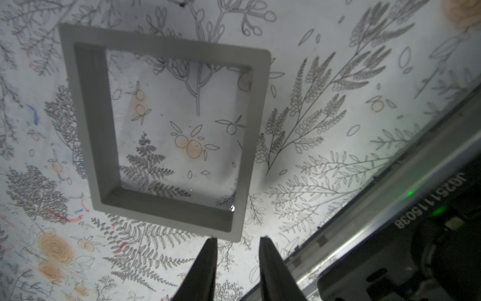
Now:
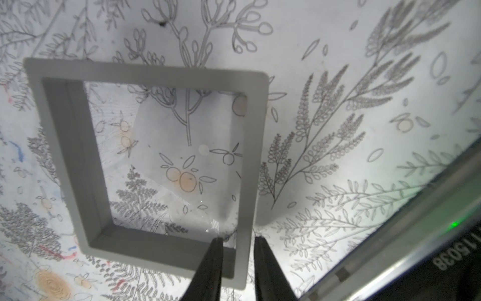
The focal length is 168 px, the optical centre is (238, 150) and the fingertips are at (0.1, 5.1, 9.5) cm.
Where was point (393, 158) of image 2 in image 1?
[367, 134]
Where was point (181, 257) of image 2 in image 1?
[184, 216]
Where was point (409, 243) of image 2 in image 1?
[377, 209]
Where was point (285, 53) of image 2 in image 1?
[285, 39]
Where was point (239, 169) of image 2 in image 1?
[240, 139]
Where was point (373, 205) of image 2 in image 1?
[350, 174]
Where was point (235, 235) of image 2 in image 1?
[233, 199]
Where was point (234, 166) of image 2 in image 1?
[236, 135]
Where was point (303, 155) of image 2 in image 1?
[295, 128]
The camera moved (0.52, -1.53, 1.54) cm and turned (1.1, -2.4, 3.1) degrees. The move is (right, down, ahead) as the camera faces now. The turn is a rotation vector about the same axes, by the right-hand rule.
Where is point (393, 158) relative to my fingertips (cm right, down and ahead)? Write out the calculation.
Same point in image 1: (367, 134)
Lens distortion: small
Corrected for the turn = (367, 134) rotated by (-1.1, 2.4, -3.1) degrees = (377, 129)
Disparity in y = 129 - 158 = -29 px
Pixels from centre = 129 - 150 = -21 px
Depth = (focal length * move down - pixels from centre * move ahead) / disparity = (168 * (-1.53) - (-21) * 1.54) / (-29) = (-257.04 - (-32.34)) / (-29) = -224.7 / (-29) = 7.7 cm
Right of the camera = (x - centre x) * depth / focal length = (393 - 238) * 7.7 / 168 = 7.1 cm
Down from the camera = (y - centre y) * depth / focal length = (158 - 150) * 7.7 / 168 = 0.4 cm
Offset = (right, down, depth) - fingertips = (7.1, 0.4, 7.7) - (0.1, 5.1, 9.5) = (7.0, -4.7, -1.8) cm
Between the fingers? no
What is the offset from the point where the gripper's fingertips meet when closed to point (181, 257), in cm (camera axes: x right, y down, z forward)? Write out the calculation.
Same point in image 1: (184, 216)
Lens distortion: small
Corrected for the turn = (184, 216) rotated by (-1.1, 2.4, -3.1) degrees = (195, 222)
Disparity in y = 222 - 257 = -35 px
Pixels from centre = 222 - 150 = 72 px
Depth = (focal length * move down - pixels from centre * move ahead) / disparity = (168 * (-1.53) - 72 * 1.54) / (-35) = (-257.04 - 110.88) / (-35) = -367.92 / (-35) = 10.5 cm
Right of the camera ~ -3.5 cm
Down from the camera ~ 6.3 cm
Offset = (right, down, depth) - fingertips = (-3.5, 6.3, 10.5) - (0.1, 5.1, 9.5) = (-3.6, 1.2, 1.0) cm
Between the fingers? maybe
